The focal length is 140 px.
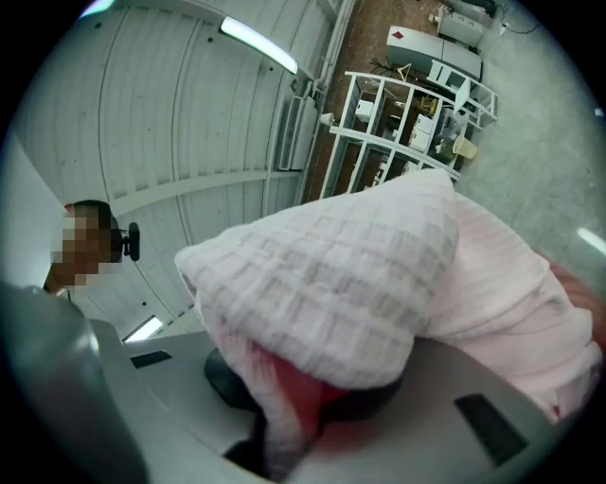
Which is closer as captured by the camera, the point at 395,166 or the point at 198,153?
the point at 198,153

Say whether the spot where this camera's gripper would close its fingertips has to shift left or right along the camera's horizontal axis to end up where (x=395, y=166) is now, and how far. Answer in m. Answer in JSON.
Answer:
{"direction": "right", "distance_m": 1.918}

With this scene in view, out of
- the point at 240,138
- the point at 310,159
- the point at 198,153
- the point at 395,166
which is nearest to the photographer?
the point at 198,153

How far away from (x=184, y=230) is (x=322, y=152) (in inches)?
135.24

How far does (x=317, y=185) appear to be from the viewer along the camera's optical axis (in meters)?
3.67

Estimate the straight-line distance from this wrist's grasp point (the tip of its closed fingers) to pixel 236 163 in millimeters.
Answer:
2758

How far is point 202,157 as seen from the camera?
158.3 centimetres

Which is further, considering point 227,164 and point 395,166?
point 395,166

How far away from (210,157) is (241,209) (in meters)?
1.22

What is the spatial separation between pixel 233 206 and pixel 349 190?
224.5cm

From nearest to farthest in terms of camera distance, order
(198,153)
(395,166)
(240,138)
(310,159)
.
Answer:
(198,153)
(240,138)
(395,166)
(310,159)

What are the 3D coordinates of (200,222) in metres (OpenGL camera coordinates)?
(-1.710, 0.368, -2.036)

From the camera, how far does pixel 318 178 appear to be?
11.707 ft

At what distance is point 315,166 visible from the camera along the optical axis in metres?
3.46

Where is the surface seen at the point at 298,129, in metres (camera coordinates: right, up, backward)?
(-0.111, 2.448, -2.547)

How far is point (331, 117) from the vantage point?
7.116 feet

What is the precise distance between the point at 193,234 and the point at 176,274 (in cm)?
76.5

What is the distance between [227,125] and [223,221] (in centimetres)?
166.7

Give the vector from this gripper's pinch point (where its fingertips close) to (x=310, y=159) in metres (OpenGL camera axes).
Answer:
(0.165, 2.273, -3.253)

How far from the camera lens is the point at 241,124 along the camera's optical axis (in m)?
1.81

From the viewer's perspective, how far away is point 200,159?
1.57 metres

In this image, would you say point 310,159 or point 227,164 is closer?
point 227,164

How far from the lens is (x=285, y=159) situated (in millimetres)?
2829

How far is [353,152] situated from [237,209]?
2.85 metres

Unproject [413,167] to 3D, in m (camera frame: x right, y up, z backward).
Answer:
(1.797, 1.271, -1.836)

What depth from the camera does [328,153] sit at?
3.17 metres
